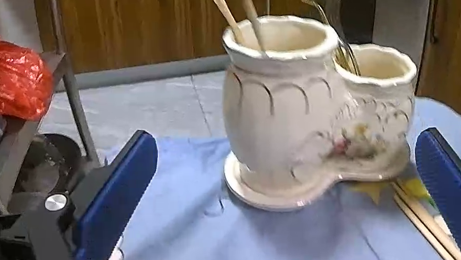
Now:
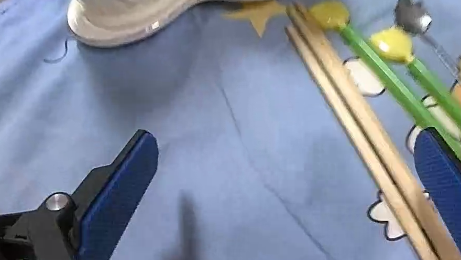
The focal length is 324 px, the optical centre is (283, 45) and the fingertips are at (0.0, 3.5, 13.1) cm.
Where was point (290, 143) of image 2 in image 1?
out of view
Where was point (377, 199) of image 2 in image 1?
out of view
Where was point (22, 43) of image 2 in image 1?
[176, 195]
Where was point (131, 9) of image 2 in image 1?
[298, 186]
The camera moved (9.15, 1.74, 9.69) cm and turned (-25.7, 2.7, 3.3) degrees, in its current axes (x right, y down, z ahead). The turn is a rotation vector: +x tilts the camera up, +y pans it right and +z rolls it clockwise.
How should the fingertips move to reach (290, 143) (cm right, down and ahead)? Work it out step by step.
Match in image 1: out of view, so can't triangulate
Estimated depth ≈ 14.8 cm
Right of the camera = (x - centre x) · depth / focal length = (290 - 283) · 14.8 / 324 = 0.3 cm
Down from the camera = (y - centre y) · depth / focal length = (143 - 45) · 14.8 / 324 = 4.5 cm
Offset = (right, down, depth) - fingertips = (0.3, 4.5, 14.8) - (0.0, 3.5, 13.1) = (0.3, 1.0, 1.7) cm
Would the fingertips close on that exact spot? maybe
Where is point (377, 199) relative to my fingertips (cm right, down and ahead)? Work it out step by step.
Match in image 1: out of view, so can't triangulate
Estimated depth ≈ 12.7 cm
Right of the camera ≈ 4.2 cm
Down from the camera ≈ 6.8 cm
Offset = (right, down, depth) - fingertips = (4.2, 6.8, 12.7) - (0.0, 3.5, 13.1) = (4.2, 3.3, -0.4) cm
Would the fingertips close on that exact spot? no
